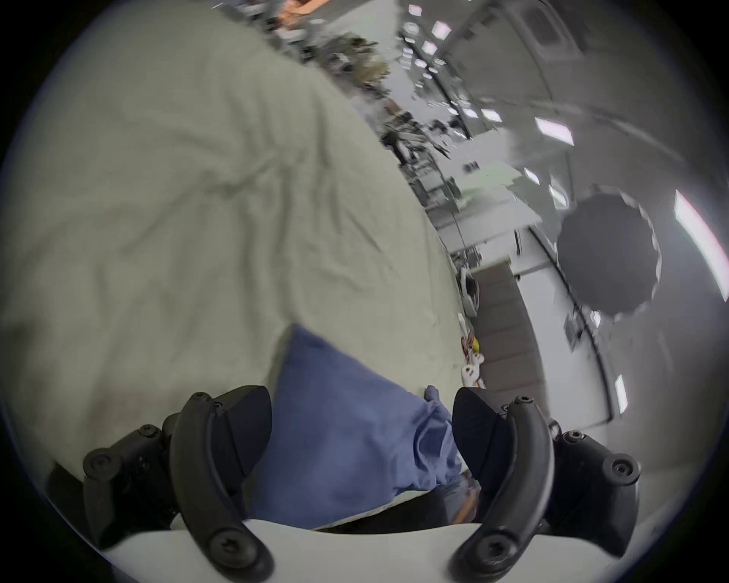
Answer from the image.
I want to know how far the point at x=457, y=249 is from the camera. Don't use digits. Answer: Two hundred eighty-eight centimetres
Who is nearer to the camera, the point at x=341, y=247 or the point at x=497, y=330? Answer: The point at x=341, y=247
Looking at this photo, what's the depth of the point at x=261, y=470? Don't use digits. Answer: Nine centimetres
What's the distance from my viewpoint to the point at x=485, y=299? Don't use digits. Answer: One hundred fifteen centimetres
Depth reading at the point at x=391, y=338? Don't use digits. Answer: Twenty-eight centimetres
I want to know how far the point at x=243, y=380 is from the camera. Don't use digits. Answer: Ten centimetres
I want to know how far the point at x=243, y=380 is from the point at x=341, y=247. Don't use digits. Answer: Eighteen centimetres
